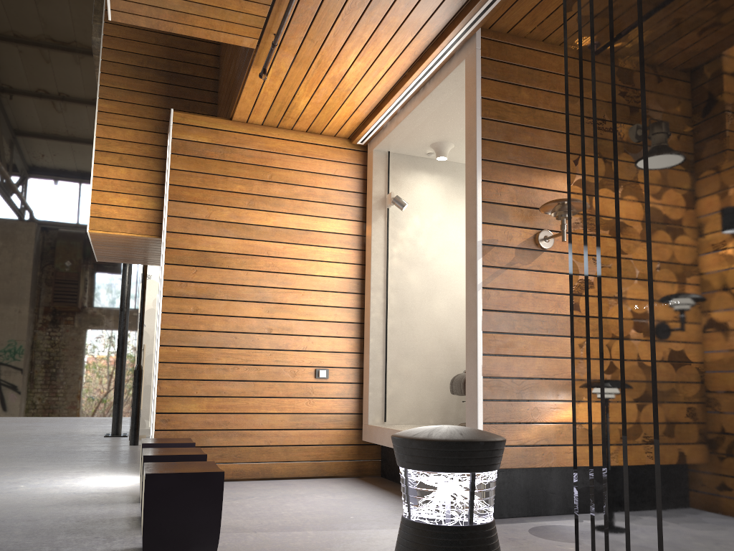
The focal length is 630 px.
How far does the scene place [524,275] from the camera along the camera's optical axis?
3938 mm

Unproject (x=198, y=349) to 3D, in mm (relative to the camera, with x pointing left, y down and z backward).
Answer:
(1379, 342, -5208)

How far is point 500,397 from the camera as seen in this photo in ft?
12.4

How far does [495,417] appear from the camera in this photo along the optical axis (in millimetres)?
3757

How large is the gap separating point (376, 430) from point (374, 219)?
1.85 metres

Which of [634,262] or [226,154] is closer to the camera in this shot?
[634,262]

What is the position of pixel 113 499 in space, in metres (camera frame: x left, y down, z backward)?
(1.71, 1.30, -4.30)

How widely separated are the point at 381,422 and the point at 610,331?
171 inches

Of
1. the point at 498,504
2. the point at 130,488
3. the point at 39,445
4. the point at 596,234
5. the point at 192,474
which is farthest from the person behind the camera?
the point at 39,445

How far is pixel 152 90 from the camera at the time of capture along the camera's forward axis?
21.3 feet

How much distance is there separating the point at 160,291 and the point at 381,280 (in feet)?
6.16

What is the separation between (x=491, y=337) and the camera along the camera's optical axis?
12.5ft

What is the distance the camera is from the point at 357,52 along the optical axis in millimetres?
4356

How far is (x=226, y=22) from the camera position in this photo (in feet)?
13.2

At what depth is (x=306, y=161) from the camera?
18.7 ft

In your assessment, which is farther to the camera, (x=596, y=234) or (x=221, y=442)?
(x=221, y=442)

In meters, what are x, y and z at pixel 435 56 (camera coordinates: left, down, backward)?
(-0.46, -1.69, -4.27)

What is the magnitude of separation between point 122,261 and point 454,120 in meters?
4.49

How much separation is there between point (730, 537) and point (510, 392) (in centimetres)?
269

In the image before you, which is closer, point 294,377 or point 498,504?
point 498,504

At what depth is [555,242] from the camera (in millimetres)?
4047

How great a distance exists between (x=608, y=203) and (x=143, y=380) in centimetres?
836

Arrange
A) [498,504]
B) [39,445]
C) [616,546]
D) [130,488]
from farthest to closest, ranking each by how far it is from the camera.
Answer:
[39,445] > [130,488] > [498,504] > [616,546]
